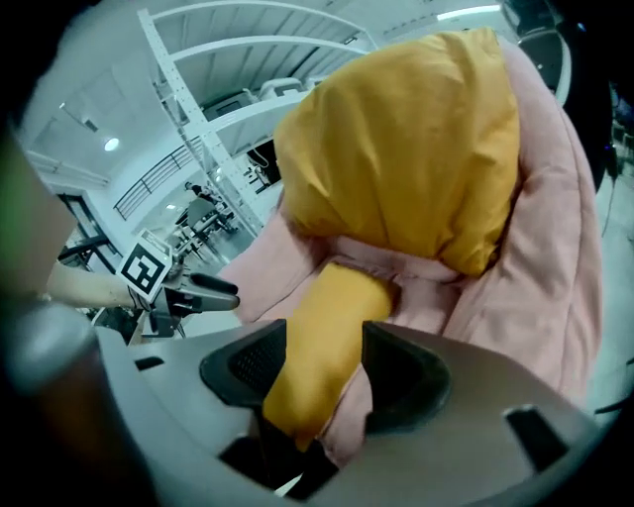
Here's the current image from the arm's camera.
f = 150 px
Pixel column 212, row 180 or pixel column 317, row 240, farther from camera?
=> I'd go with pixel column 212, row 180.
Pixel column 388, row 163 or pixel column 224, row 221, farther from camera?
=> I'd go with pixel column 224, row 221.
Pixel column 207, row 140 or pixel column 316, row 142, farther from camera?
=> I'd go with pixel column 207, row 140.
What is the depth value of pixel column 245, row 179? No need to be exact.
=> Estimated at 0.49 m.
